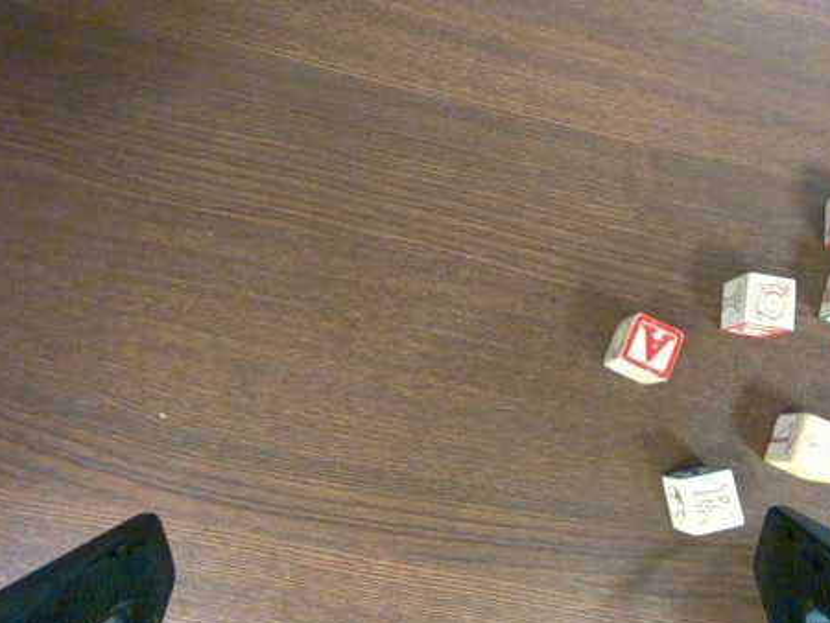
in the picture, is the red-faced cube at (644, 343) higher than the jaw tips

yes

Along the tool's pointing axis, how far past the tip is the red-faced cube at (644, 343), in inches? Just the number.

9.0

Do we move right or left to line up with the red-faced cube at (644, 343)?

right

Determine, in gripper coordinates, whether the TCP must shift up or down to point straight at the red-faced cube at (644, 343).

down

